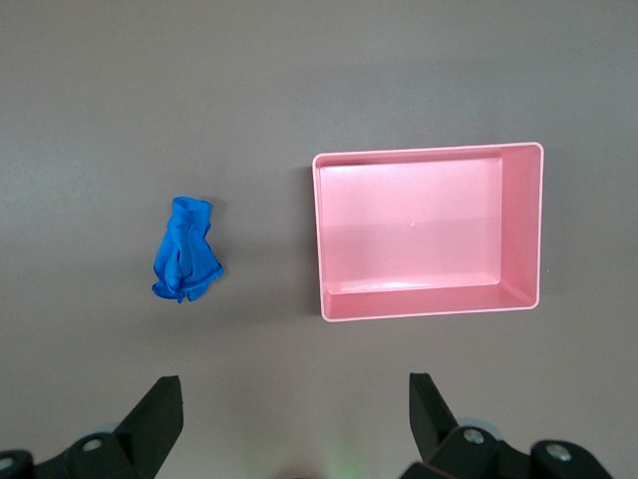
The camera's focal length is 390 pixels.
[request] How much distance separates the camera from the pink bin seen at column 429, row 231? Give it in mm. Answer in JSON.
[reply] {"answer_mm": 645}
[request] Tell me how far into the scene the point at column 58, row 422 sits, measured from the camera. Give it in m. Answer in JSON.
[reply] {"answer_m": 0.697}
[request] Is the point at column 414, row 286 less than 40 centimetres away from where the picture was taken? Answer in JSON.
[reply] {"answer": false}
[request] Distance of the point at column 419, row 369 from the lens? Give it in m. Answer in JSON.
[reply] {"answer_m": 0.686}
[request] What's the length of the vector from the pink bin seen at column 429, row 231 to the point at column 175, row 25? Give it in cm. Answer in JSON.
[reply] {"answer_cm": 51.5}
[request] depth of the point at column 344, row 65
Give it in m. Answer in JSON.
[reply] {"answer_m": 0.600}
